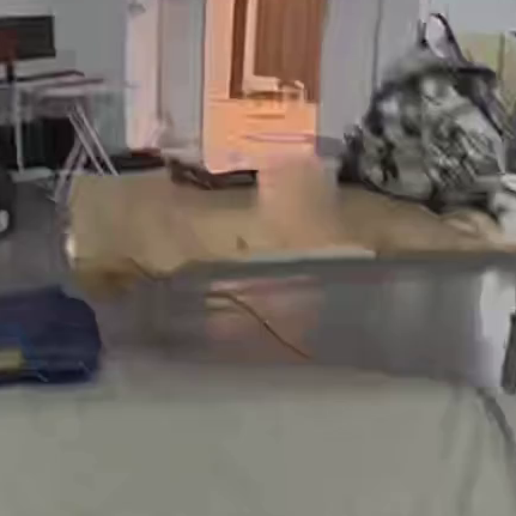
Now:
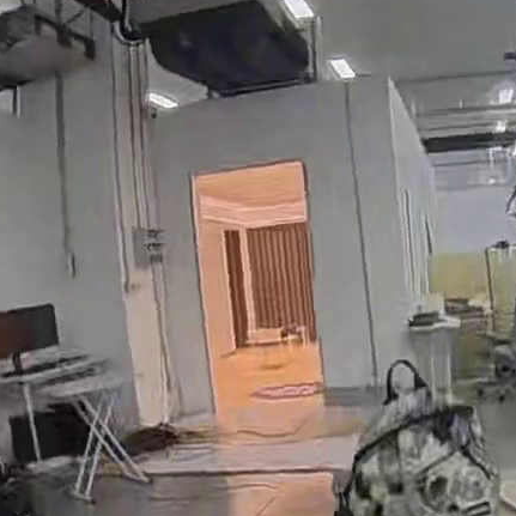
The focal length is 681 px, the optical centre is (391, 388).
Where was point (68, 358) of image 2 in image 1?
[62, 72]
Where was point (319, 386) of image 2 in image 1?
[310, 136]
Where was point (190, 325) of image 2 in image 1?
[190, 57]
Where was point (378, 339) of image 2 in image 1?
hidden
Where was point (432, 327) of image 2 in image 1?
hidden
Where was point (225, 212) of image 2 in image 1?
out of view
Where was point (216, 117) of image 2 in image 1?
out of view
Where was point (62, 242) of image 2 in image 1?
out of view
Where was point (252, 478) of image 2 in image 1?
hidden
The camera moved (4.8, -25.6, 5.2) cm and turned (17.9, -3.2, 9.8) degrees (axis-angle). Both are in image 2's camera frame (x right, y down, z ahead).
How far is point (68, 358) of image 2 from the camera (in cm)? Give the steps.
In image 1: (62, 72)
Lens distortion: too large to triangulate
Depth by eye ≈ 542.4 cm
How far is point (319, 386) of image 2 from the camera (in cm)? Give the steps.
In image 1: (310, 136)
Lens distortion: too large to triangulate
Depth by eye ≈ 662.5 cm
